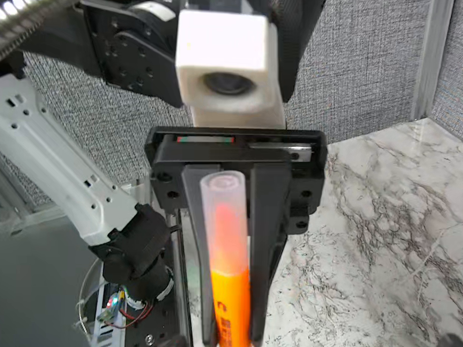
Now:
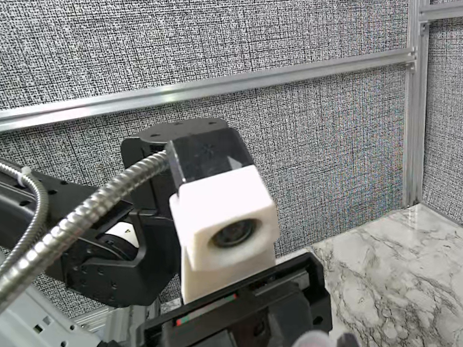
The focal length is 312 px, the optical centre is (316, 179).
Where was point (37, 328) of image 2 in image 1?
[87, 183]
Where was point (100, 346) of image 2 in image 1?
[137, 207]
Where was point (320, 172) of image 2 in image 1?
[333, 76]
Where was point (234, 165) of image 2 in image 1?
moved
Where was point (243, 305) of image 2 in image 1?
moved
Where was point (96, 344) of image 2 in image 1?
[134, 205]
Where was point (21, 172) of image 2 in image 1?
moved
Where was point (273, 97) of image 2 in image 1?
out of view
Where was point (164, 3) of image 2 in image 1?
out of view
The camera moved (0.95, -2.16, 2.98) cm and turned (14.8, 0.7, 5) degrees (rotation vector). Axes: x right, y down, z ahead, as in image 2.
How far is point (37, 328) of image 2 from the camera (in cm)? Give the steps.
Match in image 1: (87, 183)
Lens distortion: small, but non-square pixels can throw off triangulation
Estimated depth ≈ 33.3 cm
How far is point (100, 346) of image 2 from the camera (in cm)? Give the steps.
Match in image 1: (137, 207)
Lens distortion: small, but non-square pixels can throw off triangulation
Estimated depth ≈ 36.8 cm
